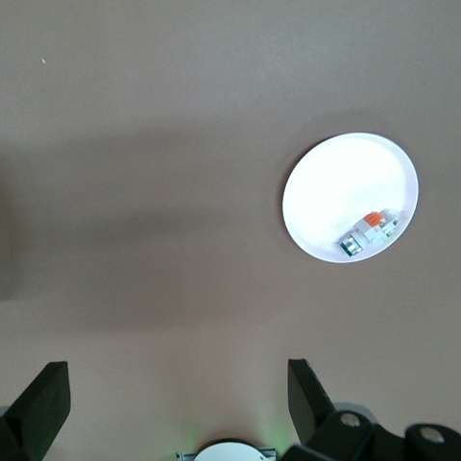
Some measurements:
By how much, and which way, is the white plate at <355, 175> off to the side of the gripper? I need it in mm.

224mm right

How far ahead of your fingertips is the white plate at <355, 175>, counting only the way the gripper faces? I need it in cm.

35.7cm

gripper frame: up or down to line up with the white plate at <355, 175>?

up

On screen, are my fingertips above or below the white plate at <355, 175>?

below

